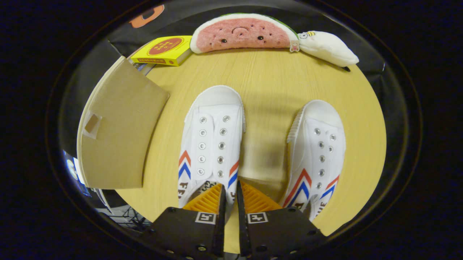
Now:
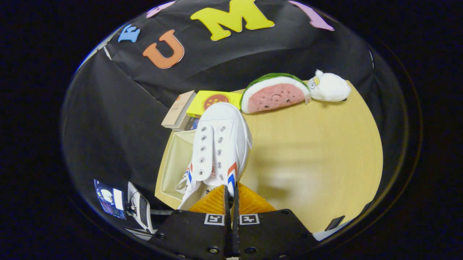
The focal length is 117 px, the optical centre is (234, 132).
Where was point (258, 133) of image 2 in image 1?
[196, 77]
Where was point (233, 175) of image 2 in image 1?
moved
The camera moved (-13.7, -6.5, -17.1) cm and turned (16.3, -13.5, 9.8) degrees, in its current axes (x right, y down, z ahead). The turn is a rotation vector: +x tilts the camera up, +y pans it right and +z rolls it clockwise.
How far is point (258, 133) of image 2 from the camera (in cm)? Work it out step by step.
In image 1: (196, 77)
Lens distortion: too large to triangulate
Depth by eye ≈ 44.5 cm
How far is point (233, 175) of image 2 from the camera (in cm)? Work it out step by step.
In image 1: it moved, so can't triangulate
Depth by eye ≈ 12.1 cm
